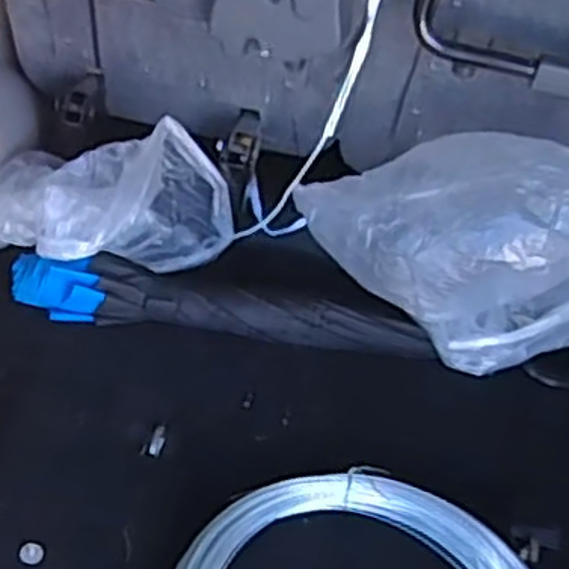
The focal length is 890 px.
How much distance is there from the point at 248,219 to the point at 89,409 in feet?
1.36

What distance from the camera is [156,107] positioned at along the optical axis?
1.35m

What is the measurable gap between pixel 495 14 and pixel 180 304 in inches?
19.95

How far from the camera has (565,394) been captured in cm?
123.6

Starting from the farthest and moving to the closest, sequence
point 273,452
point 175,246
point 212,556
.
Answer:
point 175,246
point 273,452
point 212,556

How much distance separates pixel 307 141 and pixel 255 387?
1.274ft

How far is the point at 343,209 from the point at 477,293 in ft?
0.66

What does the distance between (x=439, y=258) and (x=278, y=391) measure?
0.26 meters

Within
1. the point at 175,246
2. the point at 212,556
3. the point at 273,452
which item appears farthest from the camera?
the point at 175,246

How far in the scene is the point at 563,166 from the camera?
105.6cm

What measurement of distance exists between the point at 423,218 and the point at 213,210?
32.7 cm

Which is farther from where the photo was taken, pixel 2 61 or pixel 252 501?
pixel 2 61

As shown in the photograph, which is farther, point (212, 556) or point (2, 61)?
point (2, 61)

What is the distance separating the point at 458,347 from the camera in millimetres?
1160

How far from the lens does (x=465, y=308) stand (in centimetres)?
117.5

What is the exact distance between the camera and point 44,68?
1.34m

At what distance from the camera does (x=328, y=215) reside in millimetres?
1202

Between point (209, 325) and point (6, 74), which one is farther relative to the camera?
point (6, 74)

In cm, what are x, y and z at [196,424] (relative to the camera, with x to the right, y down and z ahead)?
(-11.0, 17.7, 111.5)

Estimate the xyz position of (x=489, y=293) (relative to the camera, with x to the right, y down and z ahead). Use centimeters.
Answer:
(25.4, 1.3, 116.9)

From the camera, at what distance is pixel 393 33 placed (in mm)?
1139

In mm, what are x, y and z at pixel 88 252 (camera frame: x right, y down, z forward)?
(-249, -41, 1116)

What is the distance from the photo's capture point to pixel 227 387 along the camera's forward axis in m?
1.15
